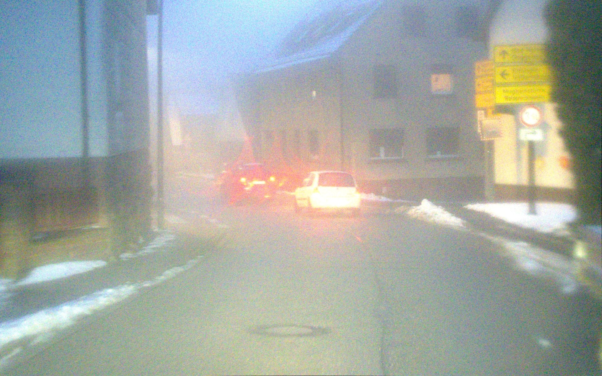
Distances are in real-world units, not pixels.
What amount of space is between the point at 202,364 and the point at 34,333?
1.64 metres

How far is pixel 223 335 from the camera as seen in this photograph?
9652 millimetres

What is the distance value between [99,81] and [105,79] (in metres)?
0.09

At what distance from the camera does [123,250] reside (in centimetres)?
1605

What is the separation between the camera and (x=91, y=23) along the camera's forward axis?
1529 cm

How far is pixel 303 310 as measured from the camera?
37.1 feet

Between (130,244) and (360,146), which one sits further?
(360,146)

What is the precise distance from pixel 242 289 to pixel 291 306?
149 centimetres

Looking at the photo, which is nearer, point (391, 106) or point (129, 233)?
point (129, 233)

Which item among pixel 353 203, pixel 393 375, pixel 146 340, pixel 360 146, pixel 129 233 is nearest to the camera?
pixel 393 375

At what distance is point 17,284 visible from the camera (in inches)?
505

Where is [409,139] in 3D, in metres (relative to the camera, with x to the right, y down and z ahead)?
(5.16, -2.07, 50.26)

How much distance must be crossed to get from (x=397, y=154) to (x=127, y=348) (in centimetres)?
4230

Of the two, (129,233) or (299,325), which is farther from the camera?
(129,233)

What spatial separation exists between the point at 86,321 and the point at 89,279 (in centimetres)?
351

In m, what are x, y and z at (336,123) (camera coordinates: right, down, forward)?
(1.81, -2.92, 51.97)

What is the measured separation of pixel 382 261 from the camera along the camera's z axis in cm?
1746

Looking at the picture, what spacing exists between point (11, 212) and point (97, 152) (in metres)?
2.69

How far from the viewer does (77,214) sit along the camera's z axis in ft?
50.1

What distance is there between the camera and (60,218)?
15.3m

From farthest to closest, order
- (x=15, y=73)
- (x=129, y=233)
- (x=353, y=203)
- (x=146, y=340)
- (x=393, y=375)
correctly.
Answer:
(x=353, y=203)
(x=129, y=233)
(x=15, y=73)
(x=146, y=340)
(x=393, y=375)

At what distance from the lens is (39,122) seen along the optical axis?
50.5ft

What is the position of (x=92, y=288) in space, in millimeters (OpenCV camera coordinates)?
(-2469, 1243, 12874)
